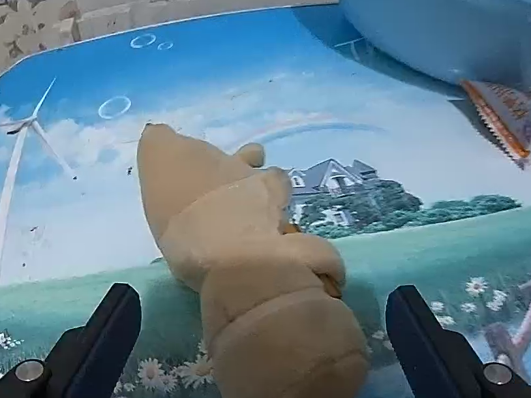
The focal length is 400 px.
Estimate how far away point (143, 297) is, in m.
0.15
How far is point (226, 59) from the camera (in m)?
0.26
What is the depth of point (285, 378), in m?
0.09
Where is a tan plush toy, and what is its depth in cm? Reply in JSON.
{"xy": [286, 346], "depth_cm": 9.5}
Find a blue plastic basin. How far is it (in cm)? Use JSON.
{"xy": [453, 19], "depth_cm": 18.4}
